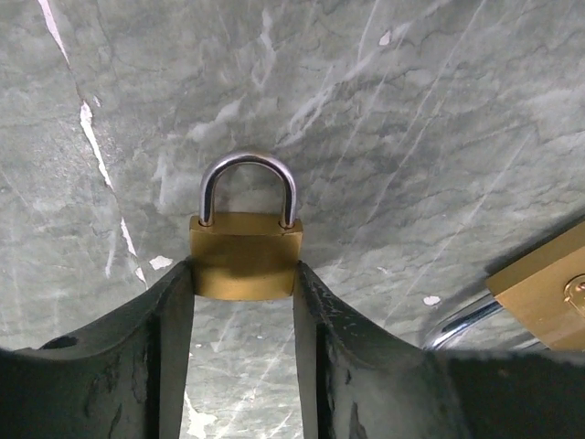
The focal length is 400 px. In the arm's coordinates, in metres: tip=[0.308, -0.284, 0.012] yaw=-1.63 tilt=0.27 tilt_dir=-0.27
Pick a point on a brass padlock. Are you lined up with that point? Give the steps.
Brass padlock: pixel (245, 244)
Where the gripper would land: (246, 268)
Gap right in the image: about 0.000 m
Gap up in the image: about 0.018 m
Image right, in the arm's axes = (cos(yaw), sin(yaw)) = (cos(-1.63), sin(-1.63)) = (-0.059, -0.998)
Image up, in the arm's axes = (-sin(yaw), cos(yaw)) = (0.998, -0.059)
Move = gap right * image right + gap up * image up = 0.000 * (-0.059, -0.998) + 0.018 * (0.998, -0.059) = (0.018, -0.001) m
Target = tip + move = (0.308, -0.284) + (0.018, -0.001) = (0.326, -0.285) m
Distance to move = sqrt(0.018^2 + (-0.001)^2) = 0.018 m
Lined up (within 0.02 m)? 0.018 < 0.02, so yes
